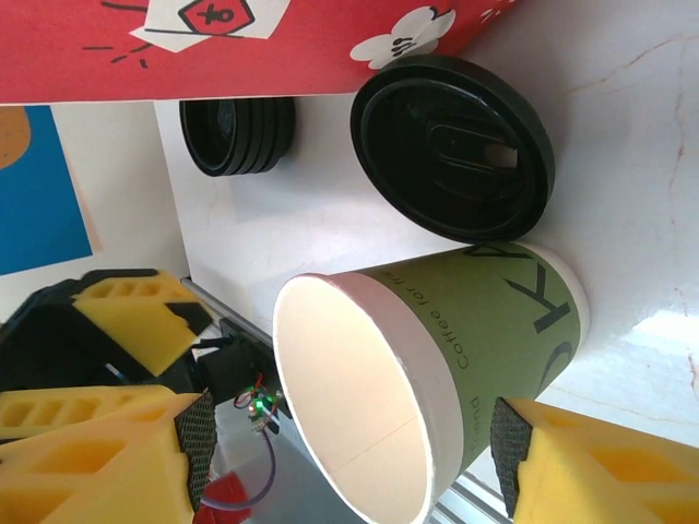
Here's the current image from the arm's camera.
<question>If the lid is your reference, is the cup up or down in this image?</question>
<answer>down</answer>
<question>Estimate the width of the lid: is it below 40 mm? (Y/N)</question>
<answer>N</answer>
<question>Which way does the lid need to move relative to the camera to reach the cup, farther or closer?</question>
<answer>closer</answer>
